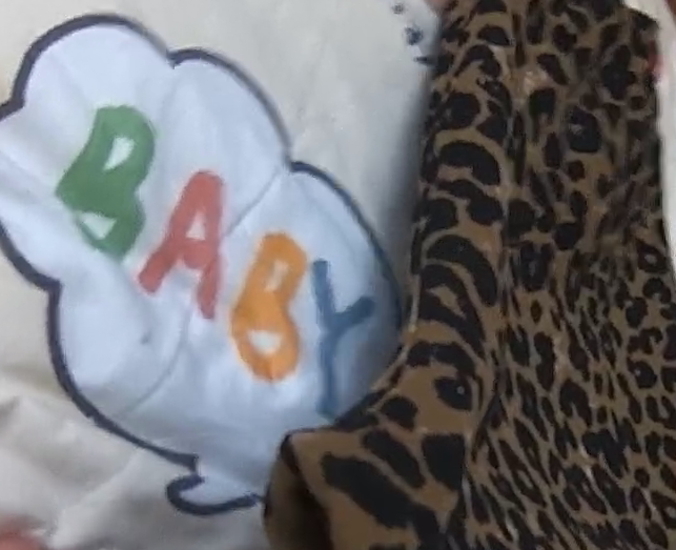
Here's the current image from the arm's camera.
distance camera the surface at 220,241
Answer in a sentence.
The z-distance from the camera to the surface at 220,241 is 8.9 in.
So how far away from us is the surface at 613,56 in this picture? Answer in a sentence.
The surface at 613,56 has a depth from the camera of 14.4 in.
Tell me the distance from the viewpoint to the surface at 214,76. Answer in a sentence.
The camera sees the surface at 214,76 at a depth of 9.1 in.
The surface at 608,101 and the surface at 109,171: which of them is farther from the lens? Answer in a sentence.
Depth comparison of the surface at 608,101 and the surface at 109,171: the farther is the surface at 608,101.
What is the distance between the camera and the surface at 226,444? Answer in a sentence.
The depth of the surface at 226,444 is 8.6 in.
